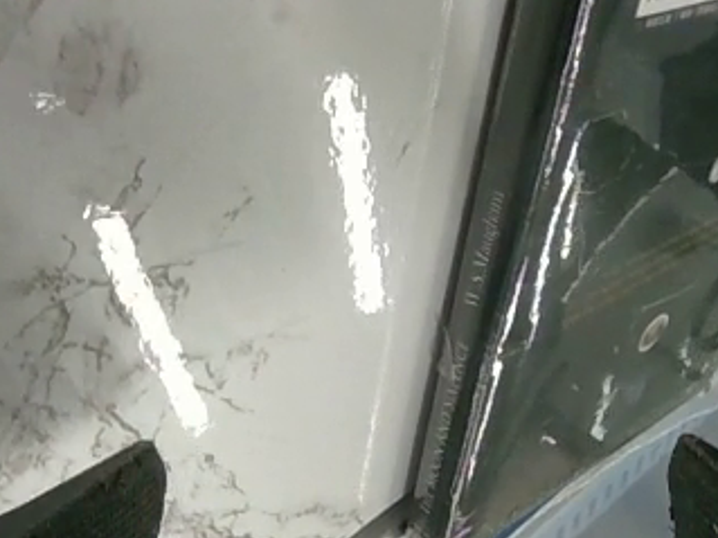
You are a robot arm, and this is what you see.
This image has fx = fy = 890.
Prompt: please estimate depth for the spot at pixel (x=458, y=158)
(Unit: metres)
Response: approx. 0.189 m

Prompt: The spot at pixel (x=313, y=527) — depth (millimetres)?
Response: approx. 234 mm

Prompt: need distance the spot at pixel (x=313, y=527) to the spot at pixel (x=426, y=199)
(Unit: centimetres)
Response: approx. 9.9 cm

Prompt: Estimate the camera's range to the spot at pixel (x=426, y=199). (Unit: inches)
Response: approx. 7.5 in

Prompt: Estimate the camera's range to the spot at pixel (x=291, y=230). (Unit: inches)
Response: approx. 6.6 in

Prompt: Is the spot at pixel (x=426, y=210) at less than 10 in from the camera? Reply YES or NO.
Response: YES

